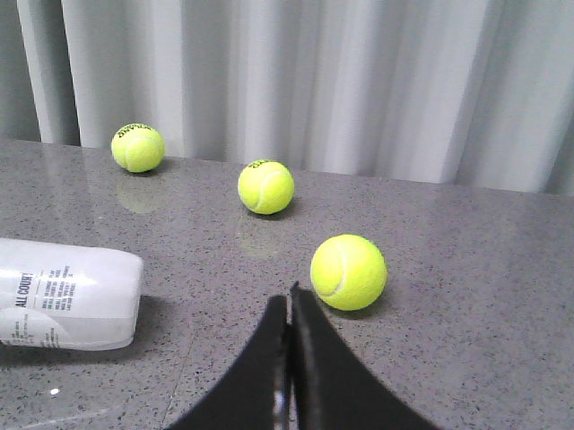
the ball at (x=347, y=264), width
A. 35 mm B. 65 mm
B
